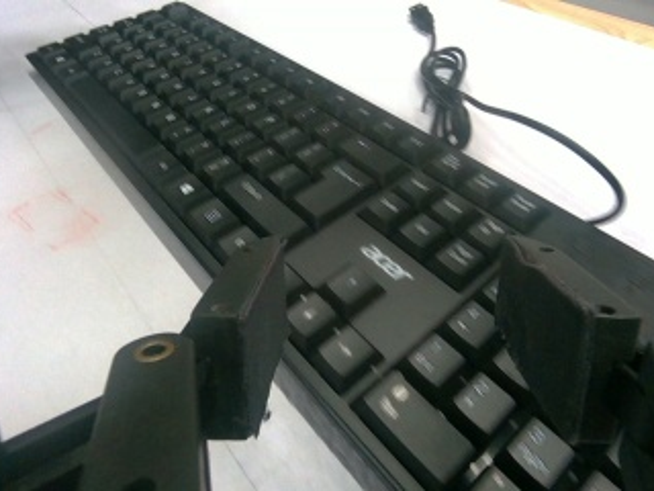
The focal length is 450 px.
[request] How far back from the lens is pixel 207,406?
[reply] approximately 7.5 centimetres
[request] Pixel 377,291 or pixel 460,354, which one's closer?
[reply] pixel 460,354
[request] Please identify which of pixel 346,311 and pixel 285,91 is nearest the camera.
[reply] pixel 346,311
